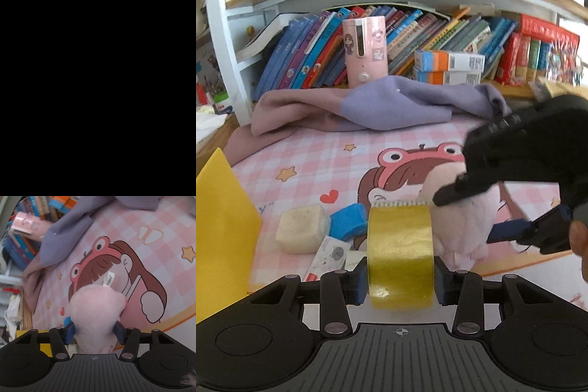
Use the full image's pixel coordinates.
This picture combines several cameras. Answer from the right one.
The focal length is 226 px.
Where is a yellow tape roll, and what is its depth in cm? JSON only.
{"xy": [401, 249], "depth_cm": 13.1}
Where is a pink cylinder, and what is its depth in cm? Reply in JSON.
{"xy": [366, 50], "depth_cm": 33.8}
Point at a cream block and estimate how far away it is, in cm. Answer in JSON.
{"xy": [301, 228], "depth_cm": 21.0}
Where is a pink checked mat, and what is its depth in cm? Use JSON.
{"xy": [305, 162], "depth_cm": 33.1}
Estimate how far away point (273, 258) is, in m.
0.220
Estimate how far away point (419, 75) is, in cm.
40.9
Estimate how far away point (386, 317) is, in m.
0.182
